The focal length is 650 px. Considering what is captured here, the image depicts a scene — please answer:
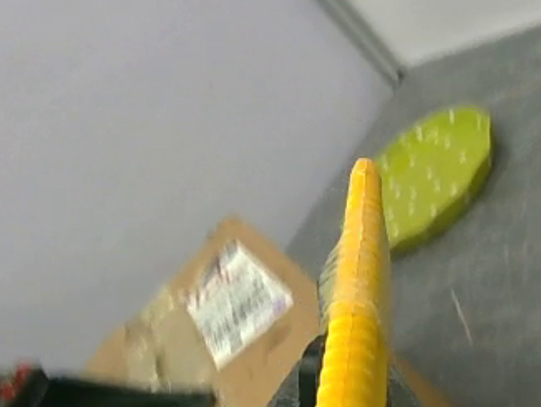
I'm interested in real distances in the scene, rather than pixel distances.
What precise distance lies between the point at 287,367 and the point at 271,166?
26.32 inches

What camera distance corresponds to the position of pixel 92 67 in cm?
84.1

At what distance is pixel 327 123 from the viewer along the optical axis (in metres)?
0.984

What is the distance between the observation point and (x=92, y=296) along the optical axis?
2.709ft

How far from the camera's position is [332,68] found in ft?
3.256

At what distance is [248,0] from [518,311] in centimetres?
62.9

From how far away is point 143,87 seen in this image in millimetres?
867

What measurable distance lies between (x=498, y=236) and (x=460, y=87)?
0.307 m

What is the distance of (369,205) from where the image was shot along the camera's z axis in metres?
0.136

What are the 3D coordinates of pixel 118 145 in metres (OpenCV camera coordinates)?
(-0.186, -0.070, 0.850)

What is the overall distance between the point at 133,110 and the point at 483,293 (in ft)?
1.726

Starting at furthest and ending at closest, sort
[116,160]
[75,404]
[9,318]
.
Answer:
[116,160] → [9,318] → [75,404]

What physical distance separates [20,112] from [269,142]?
0.317 m

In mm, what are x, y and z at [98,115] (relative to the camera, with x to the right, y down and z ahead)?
(-206, -105, 842)

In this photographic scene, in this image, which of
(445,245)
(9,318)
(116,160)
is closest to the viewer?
(445,245)

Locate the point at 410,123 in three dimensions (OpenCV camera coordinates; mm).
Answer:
(180, -101, 830)

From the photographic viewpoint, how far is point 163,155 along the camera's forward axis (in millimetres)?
875

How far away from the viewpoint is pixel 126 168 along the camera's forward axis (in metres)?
0.854

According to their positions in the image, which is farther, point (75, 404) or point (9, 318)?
point (9, 318)

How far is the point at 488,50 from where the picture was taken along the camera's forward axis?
0.801 m

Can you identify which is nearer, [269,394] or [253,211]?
[269,394]

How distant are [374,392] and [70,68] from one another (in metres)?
0.804

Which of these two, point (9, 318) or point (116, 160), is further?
point (116, 160)
